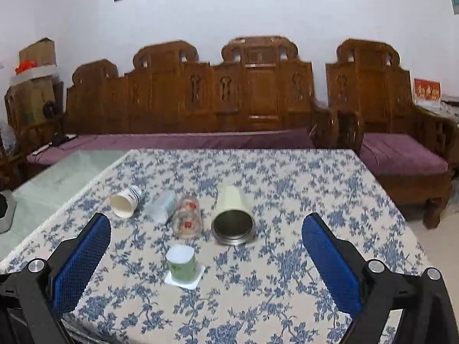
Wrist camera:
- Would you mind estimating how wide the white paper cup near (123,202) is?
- 6.5 cm.
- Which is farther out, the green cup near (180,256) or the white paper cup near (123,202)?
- The white paper cup.
